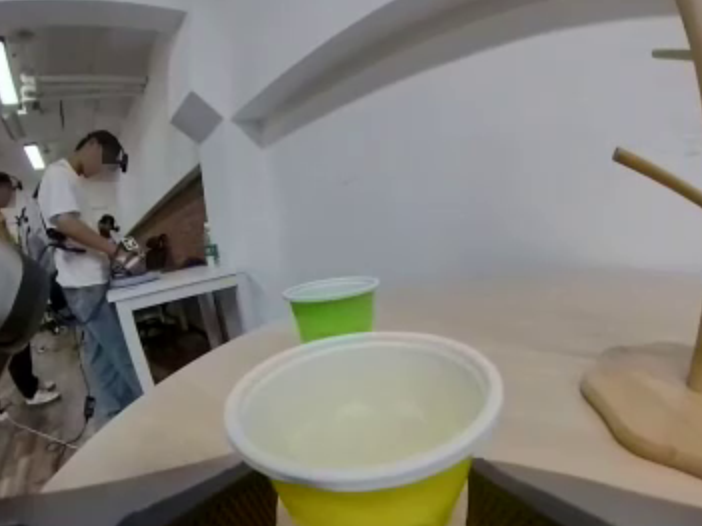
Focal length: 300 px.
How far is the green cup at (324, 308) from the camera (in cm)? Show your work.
Physical size ≈ 5.7 cm
Edges: (293, 314), (372, 301)
Size in the image = √((372 − 293)² + (314 − 301)²) = 80 px
Depth = focal length × physical size / size in the image = 300 × 5.7 / 80 = 21.4 cm
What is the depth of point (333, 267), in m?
1.25
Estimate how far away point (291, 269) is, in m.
1.46
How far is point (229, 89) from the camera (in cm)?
122.1
